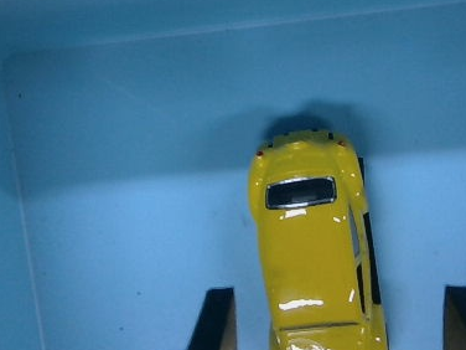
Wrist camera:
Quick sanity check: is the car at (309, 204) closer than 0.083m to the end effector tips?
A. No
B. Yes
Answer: B
